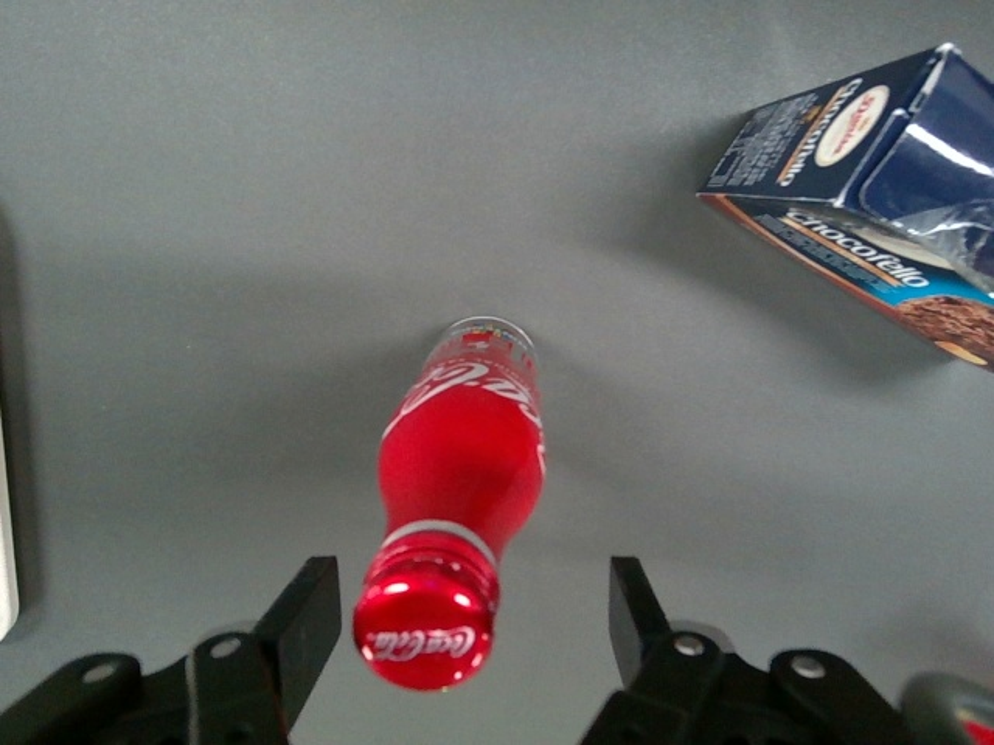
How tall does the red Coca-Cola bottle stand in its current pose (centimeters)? 18.5
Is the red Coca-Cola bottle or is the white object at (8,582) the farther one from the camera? white object
